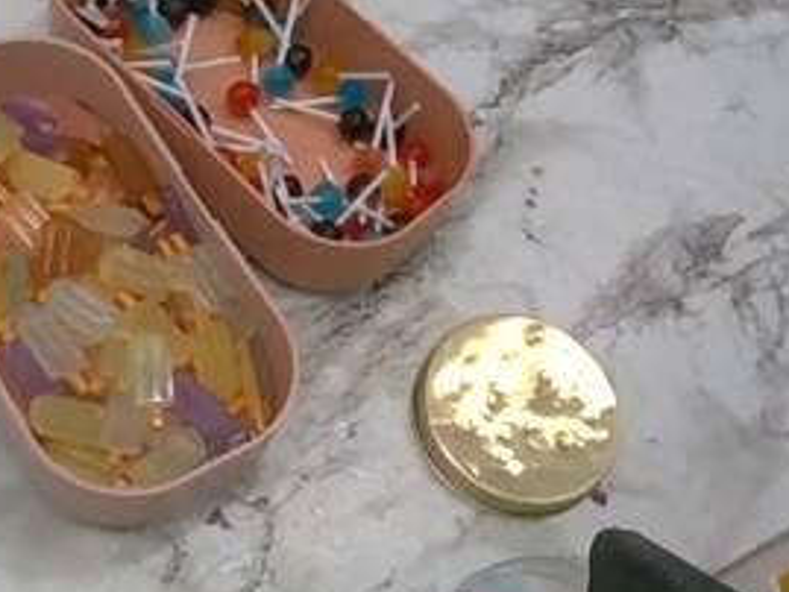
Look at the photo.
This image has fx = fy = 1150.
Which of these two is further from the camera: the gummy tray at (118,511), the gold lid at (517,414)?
gold lid

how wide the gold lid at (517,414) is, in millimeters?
85

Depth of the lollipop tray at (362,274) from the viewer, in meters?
0.454

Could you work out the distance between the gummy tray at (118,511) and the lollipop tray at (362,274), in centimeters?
13.9

